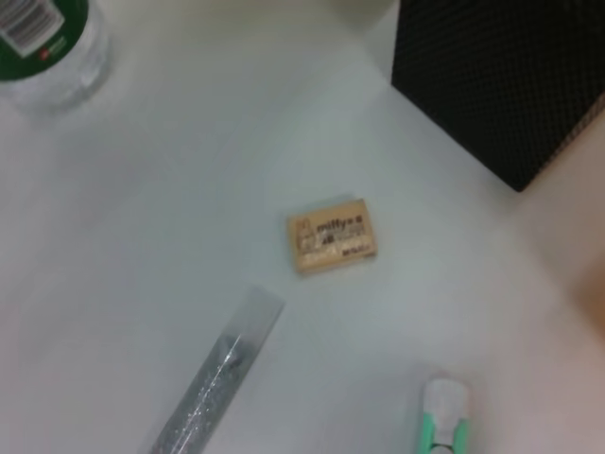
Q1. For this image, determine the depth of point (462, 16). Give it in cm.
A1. 17.3 cm from the camera.

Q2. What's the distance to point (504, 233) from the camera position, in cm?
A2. About 22.0 cm from the camera.

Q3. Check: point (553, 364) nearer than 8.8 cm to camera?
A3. No.

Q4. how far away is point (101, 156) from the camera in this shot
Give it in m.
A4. Estimated at 0.250 m.

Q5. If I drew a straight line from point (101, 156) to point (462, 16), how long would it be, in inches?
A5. ~6.3 in

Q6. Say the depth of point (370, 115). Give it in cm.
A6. It's about 24.3 cm away.

